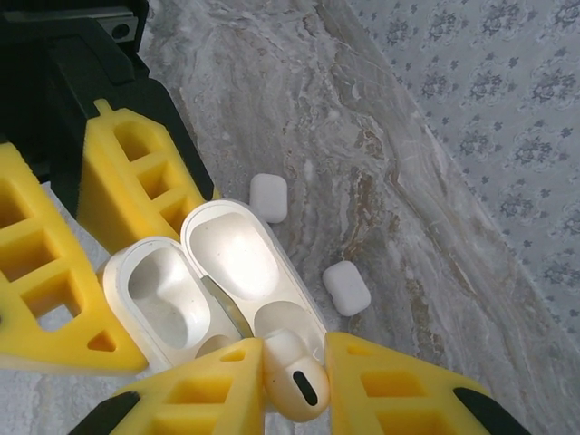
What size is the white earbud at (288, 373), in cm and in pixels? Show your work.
Physical size ≈ 2.0 cm
Edge pixels: (264, 343), (320, 413)
Size in the image = √((320 - 264)² + (413 - 343)²) = 90 px
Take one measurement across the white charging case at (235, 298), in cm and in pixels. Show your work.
Physical size ≈ 4.2 cm
Edge pixels: (143, 351), (292, 266)
Size in the image = √((292 - 143)² + (351 - 266)²) = 172 px
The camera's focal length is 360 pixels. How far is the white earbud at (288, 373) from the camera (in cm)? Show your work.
Distance = focal length × physical size / size in the image = 360 × 2.0 / 90 = 8.0 cm
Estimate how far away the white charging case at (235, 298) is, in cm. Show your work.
Distance = focal length × physical size / size in the image = 360 × 4.2 / 172 = 8.8 cm
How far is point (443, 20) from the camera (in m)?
0.53
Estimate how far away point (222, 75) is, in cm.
47.8
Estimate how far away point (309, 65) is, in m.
0.55
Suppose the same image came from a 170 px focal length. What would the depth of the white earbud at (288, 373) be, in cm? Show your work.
Distance = focal length × physical size / size in the image = 170 × 2.0 / 90 = 3.8 cm
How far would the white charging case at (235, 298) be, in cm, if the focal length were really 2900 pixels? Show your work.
Distance = focal length × physical size / size in the image = 2900 × 4.2 / 172 = 70.8 cm
